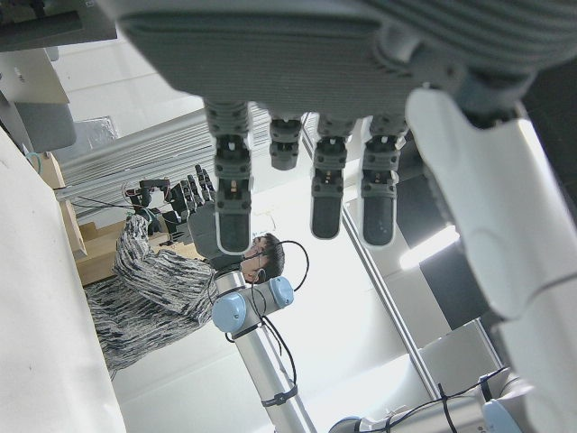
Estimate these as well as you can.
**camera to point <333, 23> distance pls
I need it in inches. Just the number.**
3.4

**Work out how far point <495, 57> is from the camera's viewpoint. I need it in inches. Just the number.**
2.9

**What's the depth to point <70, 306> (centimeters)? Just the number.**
109.3

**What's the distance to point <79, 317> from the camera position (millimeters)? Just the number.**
1151

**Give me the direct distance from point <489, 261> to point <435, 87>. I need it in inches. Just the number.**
1.5

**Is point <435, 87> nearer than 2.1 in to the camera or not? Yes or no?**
No.

